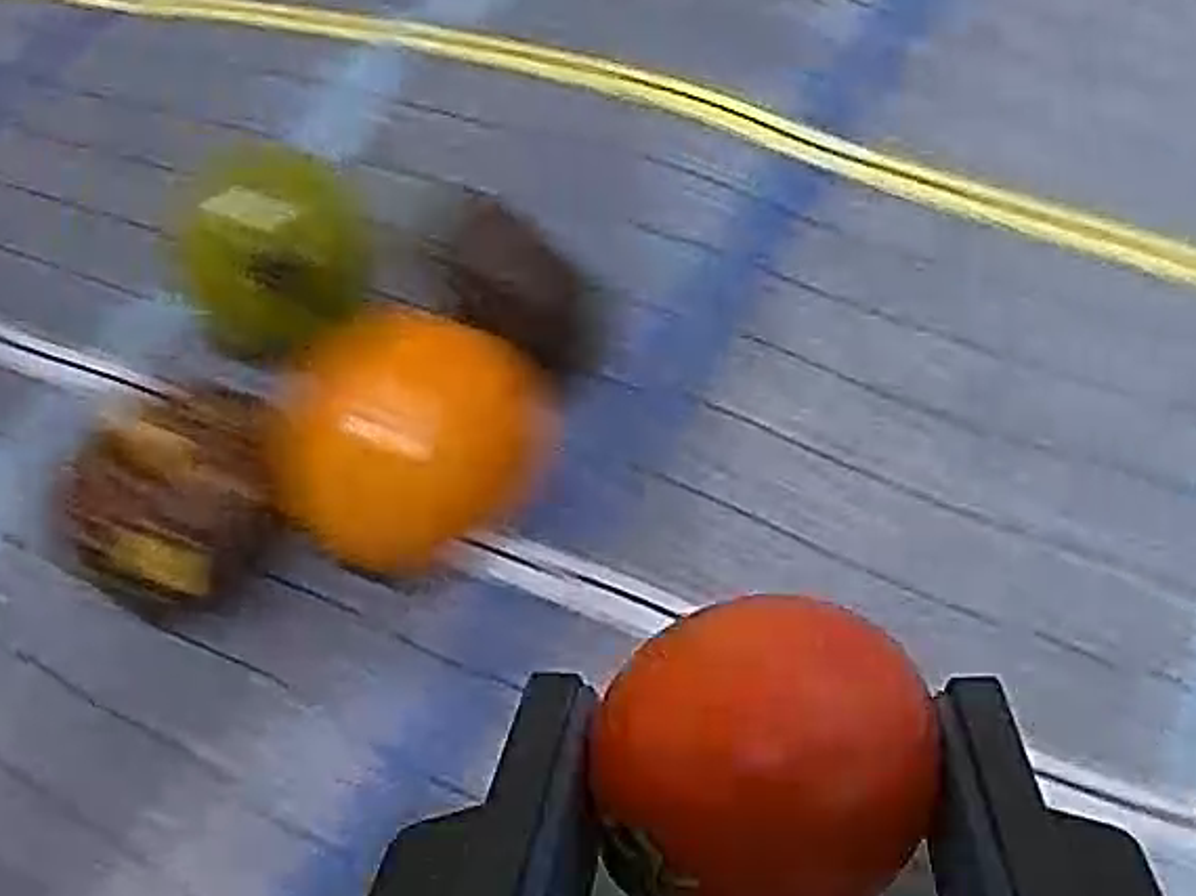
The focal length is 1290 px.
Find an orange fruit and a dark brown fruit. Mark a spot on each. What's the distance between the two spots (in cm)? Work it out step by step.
Orange fruit: at (410, 431), depth ~ 17.9 cm
Dark brown fruit: at (504, 280), depth ~ 19.7 cm
Gap in the image plane ~ 2.5 cm
Depth gap = 19.7 - 17.9 = 1.8 cm
Distance = sqrt(gap in the image plane**2 + depth gap**2) = sqrt(2.5**2 + 1.8**2) = 3.1 cm
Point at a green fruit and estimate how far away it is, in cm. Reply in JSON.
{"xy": [269, 233], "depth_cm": 20.6}
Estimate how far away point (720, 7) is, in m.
0.294
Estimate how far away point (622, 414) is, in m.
0.213
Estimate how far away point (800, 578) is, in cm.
19.1
